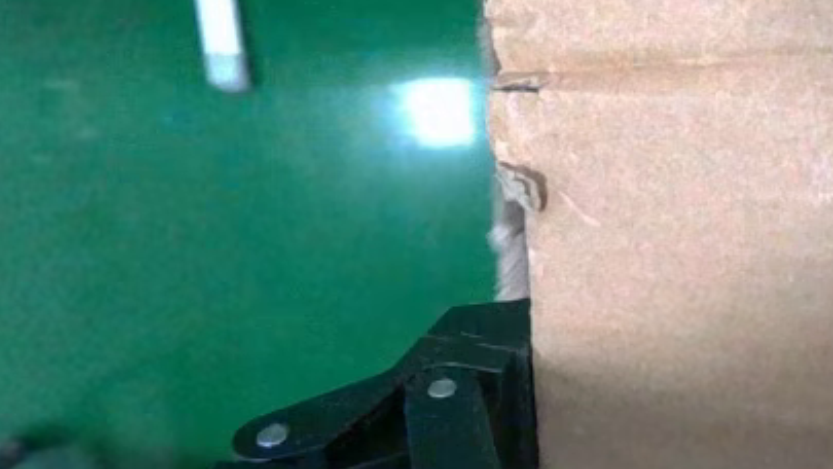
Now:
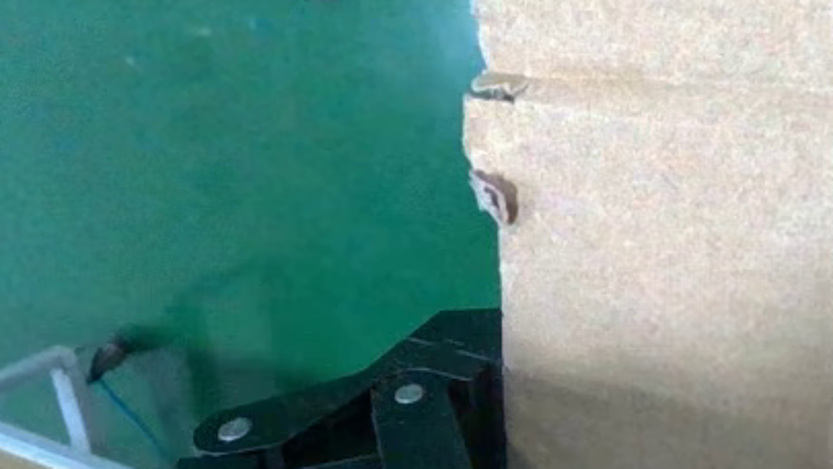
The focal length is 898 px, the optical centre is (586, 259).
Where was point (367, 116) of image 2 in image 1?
[278, 203]
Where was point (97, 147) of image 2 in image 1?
[1, 244]
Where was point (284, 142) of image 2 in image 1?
[196, 232]
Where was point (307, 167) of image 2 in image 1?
[219, 254]
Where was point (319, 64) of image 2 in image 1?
[231, 156]
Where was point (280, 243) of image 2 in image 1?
[192, 330]
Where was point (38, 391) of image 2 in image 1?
out of view
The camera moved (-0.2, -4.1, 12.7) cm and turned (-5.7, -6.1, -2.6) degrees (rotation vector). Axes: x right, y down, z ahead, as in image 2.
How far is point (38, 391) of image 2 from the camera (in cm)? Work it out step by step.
Same point in image 1: out of view, so can't triangulate
Depth by eye ≈ 217.6 cm
